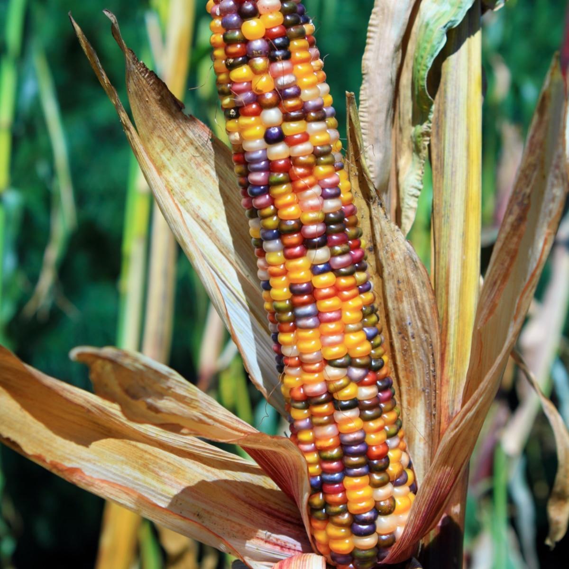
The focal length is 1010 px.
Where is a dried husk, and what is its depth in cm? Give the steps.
Position in the image: (196, 204)
Opposite edges: (108, 13), (281, 412)
Span in the image = sqrt((281 - 108)**2 + (412 - 13)**2) = 435 px
Real span ~ 15.0 cm
Distance from the camera = focal length * real span / span in the image = 1010 * 15.0 / 435 = 34.8 cm
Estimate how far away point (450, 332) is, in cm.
34.5
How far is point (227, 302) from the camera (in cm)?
35.6
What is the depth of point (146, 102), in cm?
33.9
